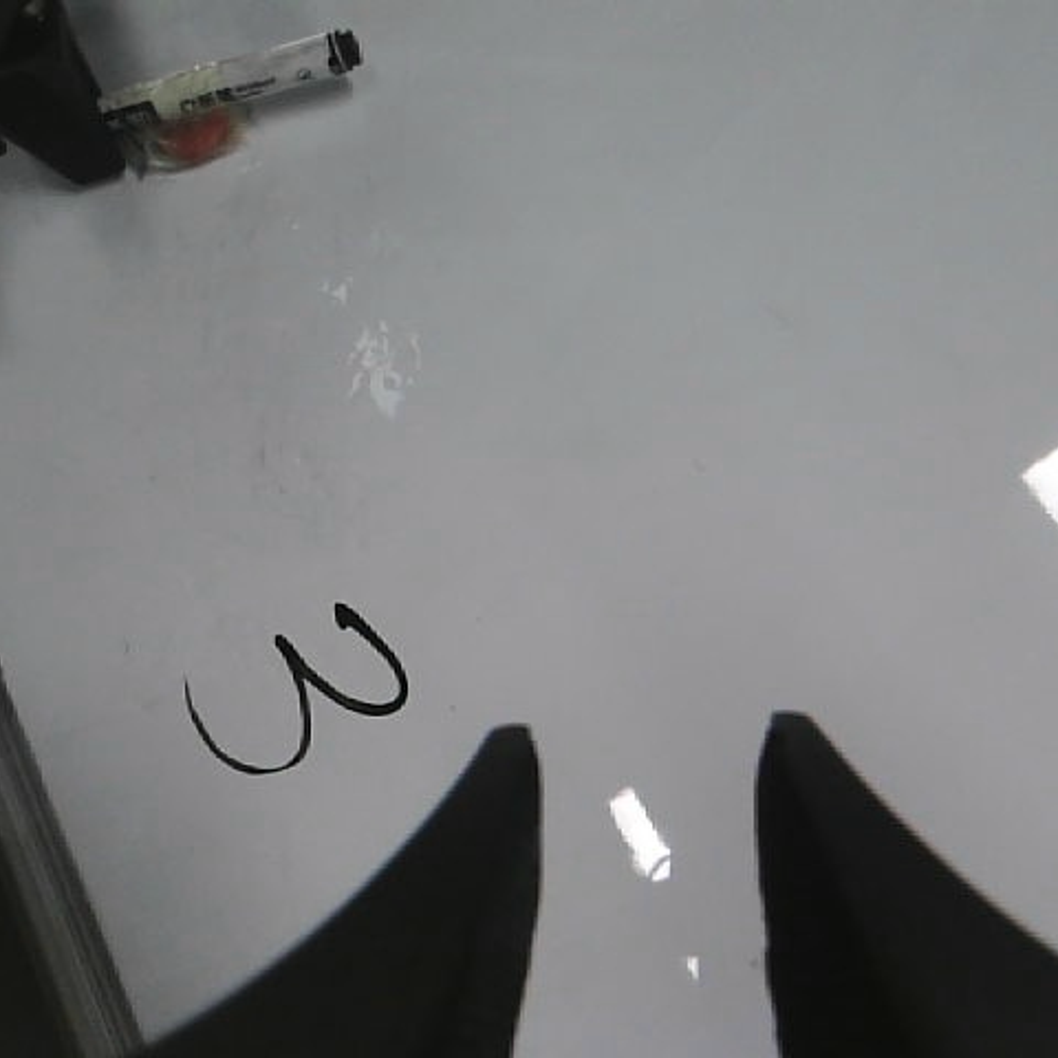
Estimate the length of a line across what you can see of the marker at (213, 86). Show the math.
Actual size ≈ 9.9 cm
Edges: (104, 116), (357, 47)
Size in pixels = √((357 − 104)² + (116 − 47)²) = 262 px
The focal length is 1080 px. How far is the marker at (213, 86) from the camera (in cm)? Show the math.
Depth = focal length × actual size / size in pixels = 1080 × 9.9 / 262 = 40.8 cm
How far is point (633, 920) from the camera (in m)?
0.34
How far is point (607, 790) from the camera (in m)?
0.35
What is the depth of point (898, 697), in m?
0.35
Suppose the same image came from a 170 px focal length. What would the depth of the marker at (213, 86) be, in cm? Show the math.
Depth = focal length × actual size / size in pixels = 170 × 9.9 / 262 = 6.4 cm
